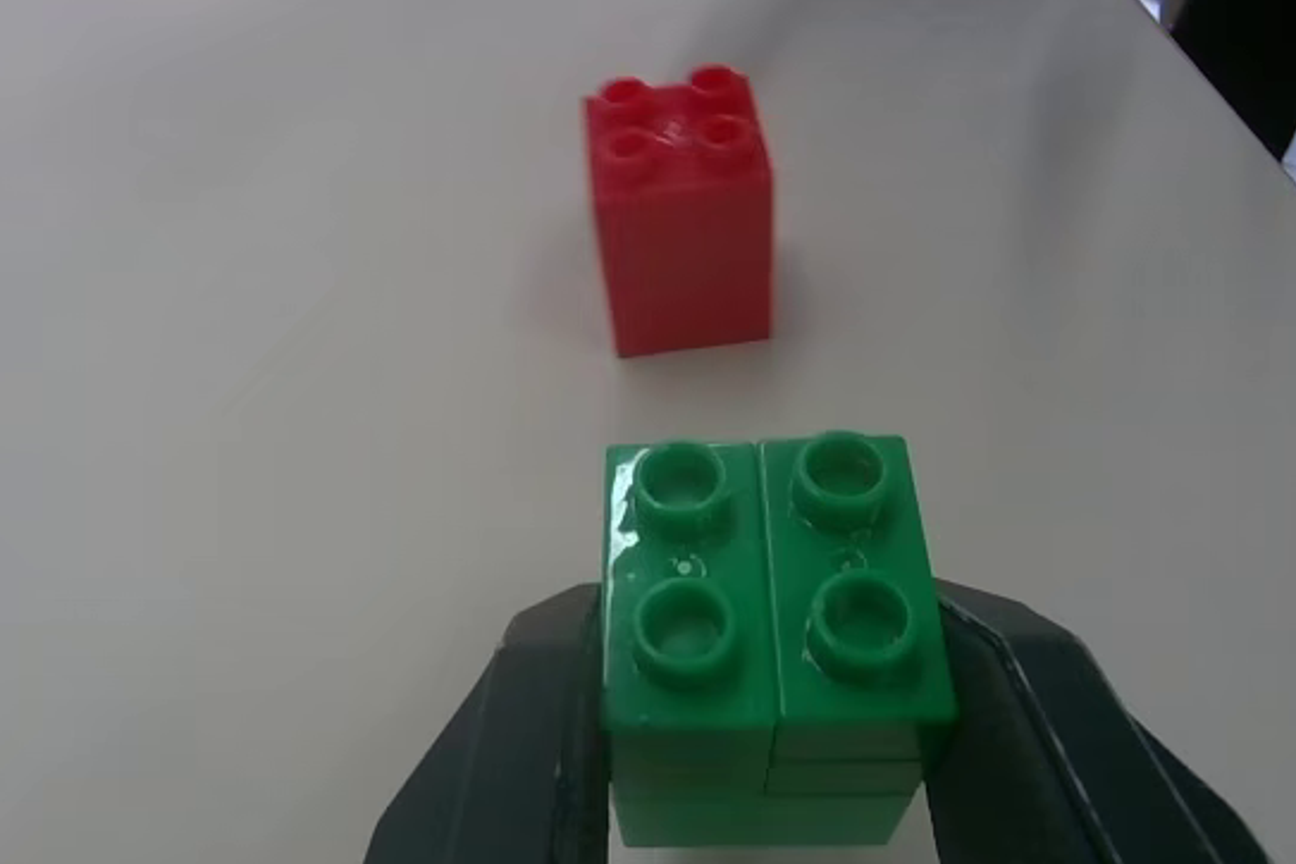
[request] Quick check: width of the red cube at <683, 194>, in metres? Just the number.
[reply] 0.029
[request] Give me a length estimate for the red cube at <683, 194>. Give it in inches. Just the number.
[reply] 1.7
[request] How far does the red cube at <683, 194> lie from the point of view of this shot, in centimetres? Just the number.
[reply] 15.1
